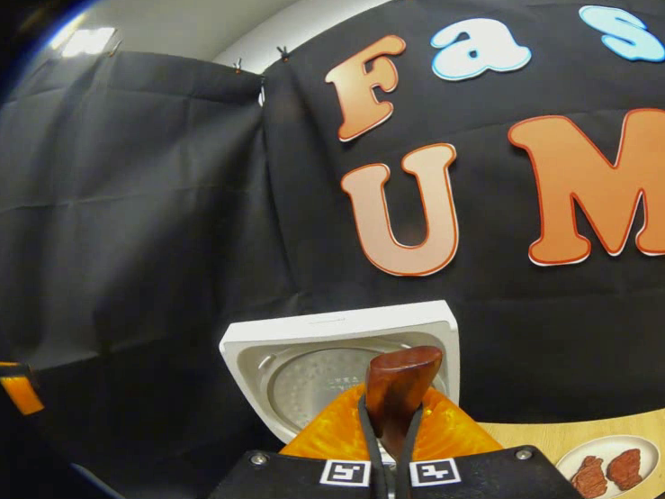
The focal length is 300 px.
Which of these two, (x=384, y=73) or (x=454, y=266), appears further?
(x=384, y=73)

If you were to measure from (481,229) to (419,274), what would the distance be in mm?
185

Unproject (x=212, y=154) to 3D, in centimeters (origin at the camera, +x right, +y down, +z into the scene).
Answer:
(-39.2, -33.2, 81.4)

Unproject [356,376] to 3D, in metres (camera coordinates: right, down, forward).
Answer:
(0.018, 0.136, 0.249)

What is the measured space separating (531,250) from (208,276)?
77.0 centimetres

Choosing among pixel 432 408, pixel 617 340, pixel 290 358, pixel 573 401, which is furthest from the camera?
pixel 573 401

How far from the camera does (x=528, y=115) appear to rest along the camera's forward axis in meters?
0.41

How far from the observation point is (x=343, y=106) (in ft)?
2.38

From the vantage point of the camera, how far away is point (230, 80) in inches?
35.02

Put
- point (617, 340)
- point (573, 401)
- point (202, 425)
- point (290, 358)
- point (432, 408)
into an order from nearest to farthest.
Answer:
point (432, 408), point (290, 358), point (617, 340), point (573, 401), point (202, 425)

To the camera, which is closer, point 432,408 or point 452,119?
point 432,408

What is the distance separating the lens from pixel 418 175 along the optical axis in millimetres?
589

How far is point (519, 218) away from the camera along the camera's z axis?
0.45m

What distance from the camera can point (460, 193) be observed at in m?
0.53

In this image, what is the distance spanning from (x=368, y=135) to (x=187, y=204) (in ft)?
1.75

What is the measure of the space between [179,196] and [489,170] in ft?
2.53

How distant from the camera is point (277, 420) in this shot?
11.16 inches

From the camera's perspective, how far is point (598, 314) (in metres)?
0.35

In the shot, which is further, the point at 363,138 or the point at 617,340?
the point at 363,138

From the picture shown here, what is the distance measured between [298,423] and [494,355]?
1.468 feet

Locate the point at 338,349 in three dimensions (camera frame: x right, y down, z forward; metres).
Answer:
(0.003, 0.099, 0.242)

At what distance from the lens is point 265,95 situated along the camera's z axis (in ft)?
3.16

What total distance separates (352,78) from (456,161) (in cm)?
44.0
